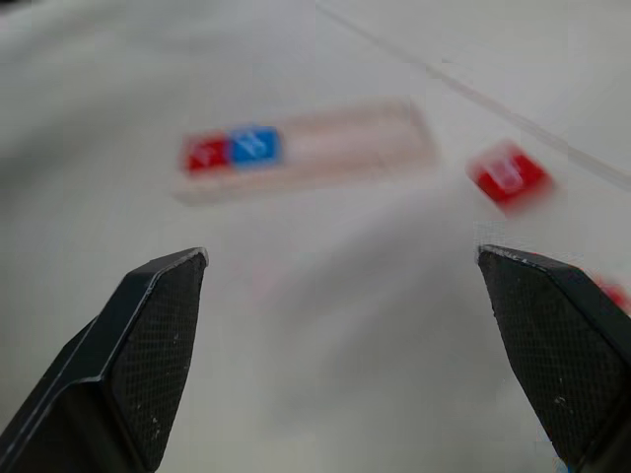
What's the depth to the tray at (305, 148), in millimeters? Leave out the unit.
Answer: 260
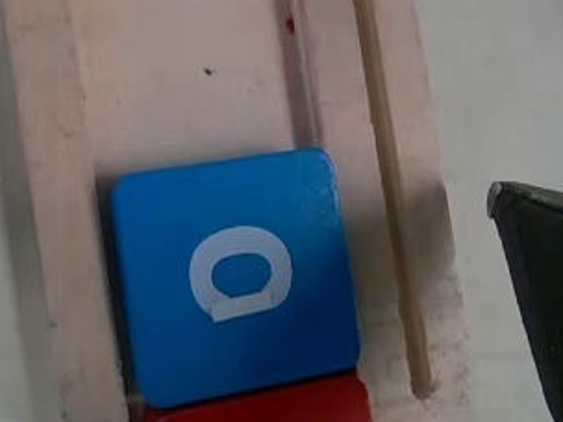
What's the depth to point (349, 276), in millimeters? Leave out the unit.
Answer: 102
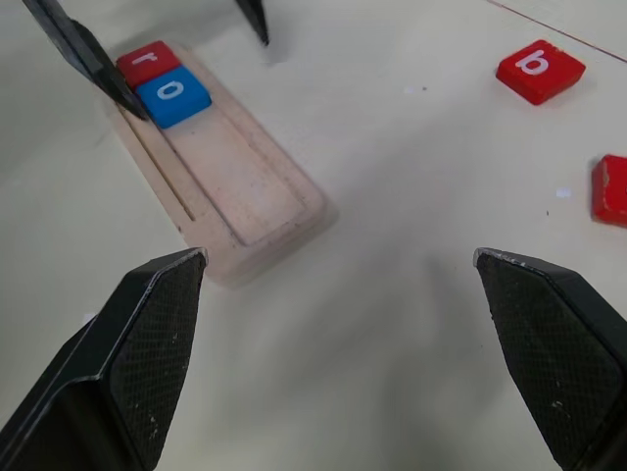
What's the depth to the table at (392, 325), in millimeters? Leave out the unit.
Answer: 135
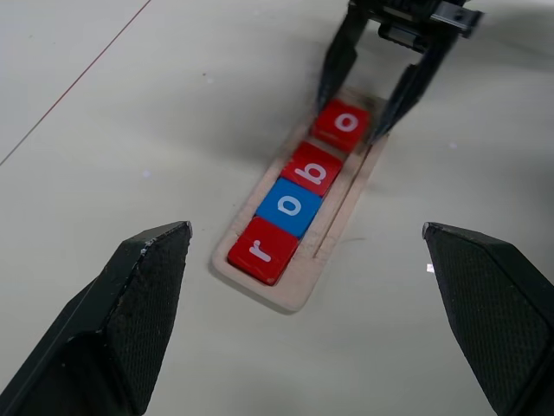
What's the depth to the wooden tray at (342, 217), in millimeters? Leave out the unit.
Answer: 206
